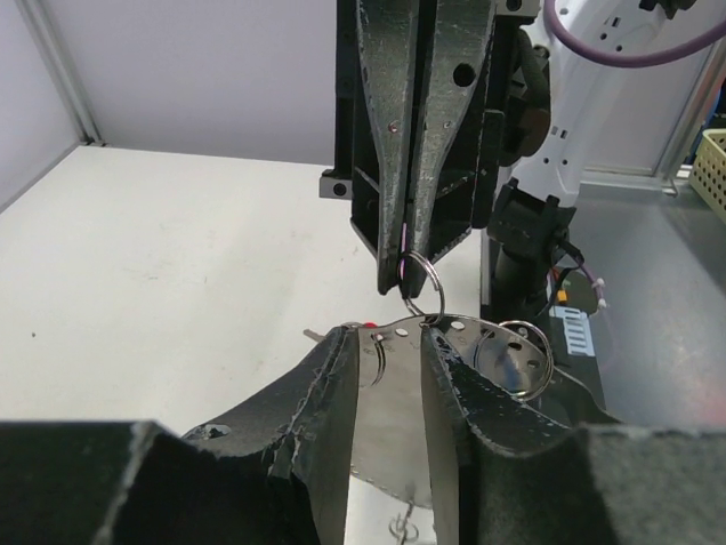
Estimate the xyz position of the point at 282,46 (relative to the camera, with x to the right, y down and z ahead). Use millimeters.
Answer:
(-120, -341, 758)

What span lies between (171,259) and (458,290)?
36.3cm

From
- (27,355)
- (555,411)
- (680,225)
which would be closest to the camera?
(555,411)

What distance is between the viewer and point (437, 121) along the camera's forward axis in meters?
0.151

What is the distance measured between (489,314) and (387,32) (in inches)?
17.80

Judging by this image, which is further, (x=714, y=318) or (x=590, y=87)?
(x=714, y=318)

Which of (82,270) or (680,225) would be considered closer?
(82,270)

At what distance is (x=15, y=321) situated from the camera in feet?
1.881

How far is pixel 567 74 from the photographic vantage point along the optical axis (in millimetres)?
437

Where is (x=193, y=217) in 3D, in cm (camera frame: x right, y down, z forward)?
(-23.6, -7.7, 71.1)

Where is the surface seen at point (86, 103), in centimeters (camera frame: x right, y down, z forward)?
(-47.2, -28.9, 87.5)

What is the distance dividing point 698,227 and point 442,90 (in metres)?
0.706

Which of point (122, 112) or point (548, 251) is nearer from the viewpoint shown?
point (548, 251)

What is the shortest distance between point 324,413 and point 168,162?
0.822m

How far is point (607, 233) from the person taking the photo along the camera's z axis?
679mm

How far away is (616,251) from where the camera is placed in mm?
651

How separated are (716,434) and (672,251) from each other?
73.6cm

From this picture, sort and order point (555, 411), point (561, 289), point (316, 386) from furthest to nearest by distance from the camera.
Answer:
point (561, 289)
point (555, 411)
point (316, 386)

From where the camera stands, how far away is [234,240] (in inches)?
26.44

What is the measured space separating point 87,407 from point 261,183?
0.402 meters

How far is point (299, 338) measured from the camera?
54.6cm

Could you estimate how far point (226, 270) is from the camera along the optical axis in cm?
62.9

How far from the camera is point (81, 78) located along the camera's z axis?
0.844 metres
